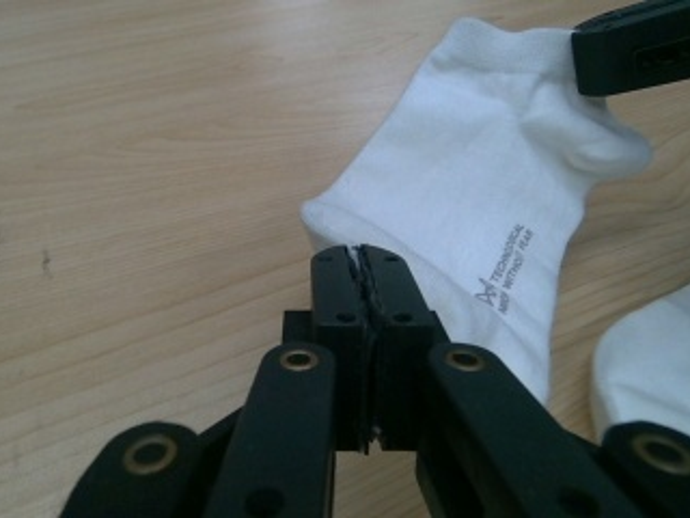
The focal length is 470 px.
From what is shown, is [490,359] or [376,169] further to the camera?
[376,169]

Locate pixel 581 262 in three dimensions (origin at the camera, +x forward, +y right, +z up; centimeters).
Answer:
(20.9, 10.1, -0.1)

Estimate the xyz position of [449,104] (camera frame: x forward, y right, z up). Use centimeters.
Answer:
(16.5, 3.6, 5.4)

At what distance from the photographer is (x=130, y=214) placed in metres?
0.200

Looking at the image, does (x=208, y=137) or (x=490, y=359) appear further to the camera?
(x=208, y=137)

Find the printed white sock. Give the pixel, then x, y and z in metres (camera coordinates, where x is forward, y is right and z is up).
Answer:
(486,206), at (0.153, 0.045, 0.017)

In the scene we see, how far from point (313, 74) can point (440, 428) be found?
0.828ft

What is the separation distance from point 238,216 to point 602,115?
145 mm

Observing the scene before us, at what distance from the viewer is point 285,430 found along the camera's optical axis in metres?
0.057

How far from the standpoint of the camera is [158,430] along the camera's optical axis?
0.060m

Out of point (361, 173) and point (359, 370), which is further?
point (361, 173)

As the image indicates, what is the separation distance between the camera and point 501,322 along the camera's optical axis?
4.86 inches

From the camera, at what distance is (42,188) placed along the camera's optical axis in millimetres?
204

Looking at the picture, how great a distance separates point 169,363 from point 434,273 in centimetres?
9.9

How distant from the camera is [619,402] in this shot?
0.165 m

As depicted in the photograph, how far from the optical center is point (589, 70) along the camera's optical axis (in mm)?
160

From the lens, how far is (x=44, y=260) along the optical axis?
181mm

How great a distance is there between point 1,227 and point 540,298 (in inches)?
8.34
